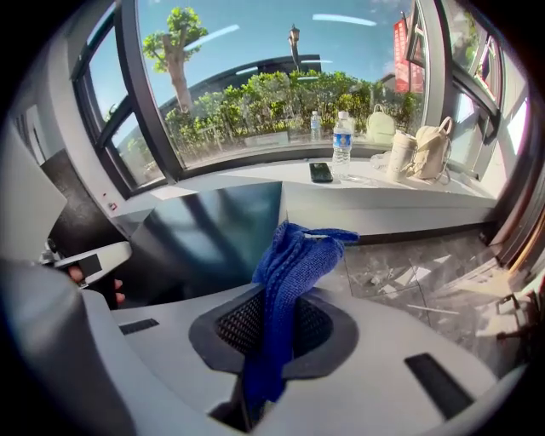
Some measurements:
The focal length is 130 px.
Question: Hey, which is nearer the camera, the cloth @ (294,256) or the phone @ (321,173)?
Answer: the cloth

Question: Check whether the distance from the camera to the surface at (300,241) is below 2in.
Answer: nope

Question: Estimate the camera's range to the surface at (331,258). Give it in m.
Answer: 0.092m

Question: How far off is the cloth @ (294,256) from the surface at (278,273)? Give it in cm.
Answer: 1.7cm

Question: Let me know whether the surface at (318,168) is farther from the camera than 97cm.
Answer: nope

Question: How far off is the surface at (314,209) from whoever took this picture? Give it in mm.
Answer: 501mm

